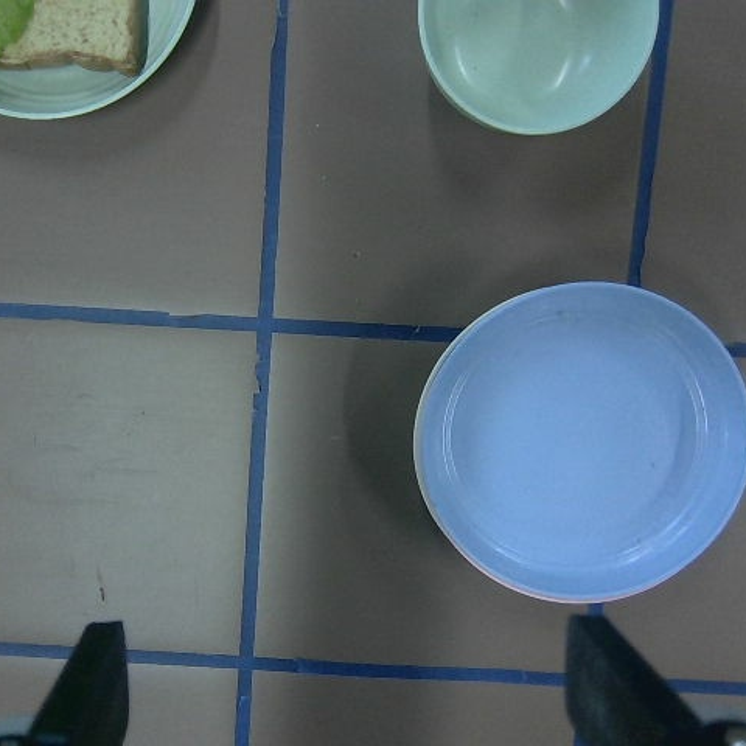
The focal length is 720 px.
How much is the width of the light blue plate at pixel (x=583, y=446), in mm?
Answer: 207 mm.
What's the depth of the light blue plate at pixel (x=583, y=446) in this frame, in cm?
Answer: 48.4 cm.
